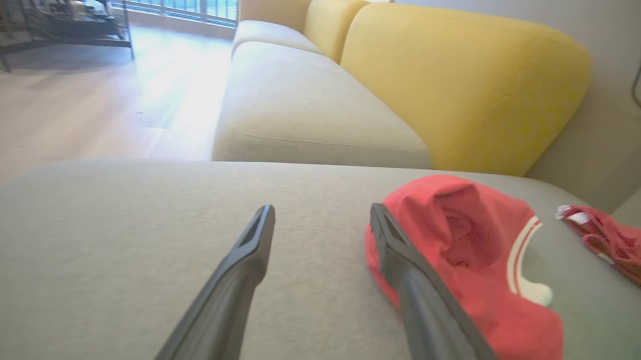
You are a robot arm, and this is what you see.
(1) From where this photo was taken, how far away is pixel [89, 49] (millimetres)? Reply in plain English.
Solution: Pixel [89, 49] sits 1720 millimetres from the camera.
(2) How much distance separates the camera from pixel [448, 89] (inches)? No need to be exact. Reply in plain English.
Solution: Pixel [448, 89] lies at roughly 27 inches from the camera.
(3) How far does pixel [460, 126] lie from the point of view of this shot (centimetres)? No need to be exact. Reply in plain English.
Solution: Along the camera's viewing axis, pixel [460, 126] is 65 centimetres out.
